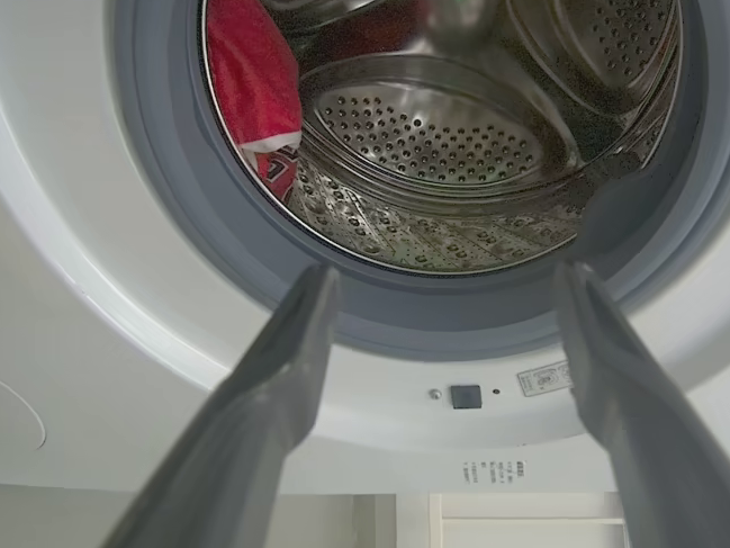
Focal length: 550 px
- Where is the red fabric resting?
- It is inside the drum of a front-loading washing machine, on the left side.
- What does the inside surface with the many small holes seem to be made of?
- It seems to be made of shiny metal, probably stainless steel.
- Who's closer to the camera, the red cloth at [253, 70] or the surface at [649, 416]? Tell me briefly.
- Going with the surface at [649, 416].
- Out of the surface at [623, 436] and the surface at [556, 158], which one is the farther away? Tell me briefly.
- The surface at [556, 158].
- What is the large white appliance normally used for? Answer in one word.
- Laundry
